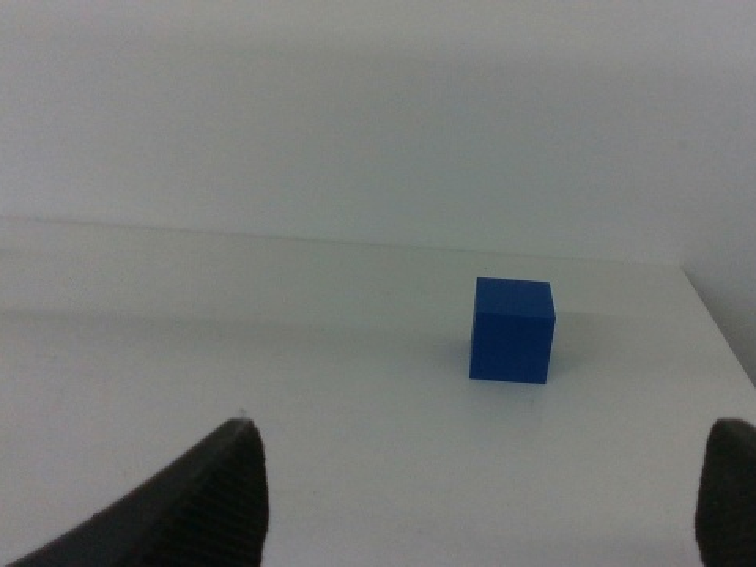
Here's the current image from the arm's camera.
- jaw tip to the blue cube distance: 0.324m
